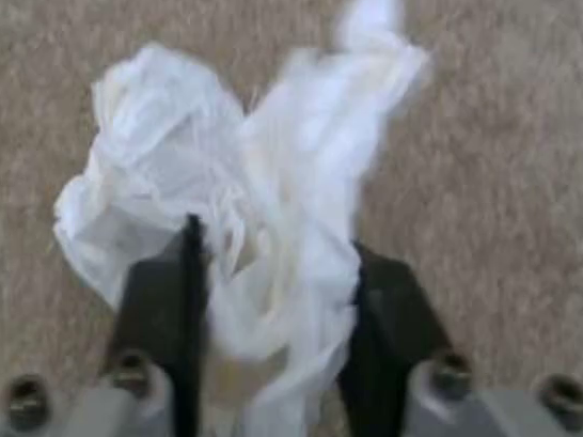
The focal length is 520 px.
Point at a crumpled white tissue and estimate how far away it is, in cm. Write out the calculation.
Pixel: (237, 188)
Edge pixels: (54, 215), (352, 298)
Size in the image = √((352 - 54)² + (298 - 215)²) = 309 px
Real size ≈ 7.4 cm
Depth = focal length · real size / size in the image = 520 · 7.4 / 309 = 12.5 cm
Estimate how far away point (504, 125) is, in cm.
14.7
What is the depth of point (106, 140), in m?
0.121
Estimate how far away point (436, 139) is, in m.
0.145
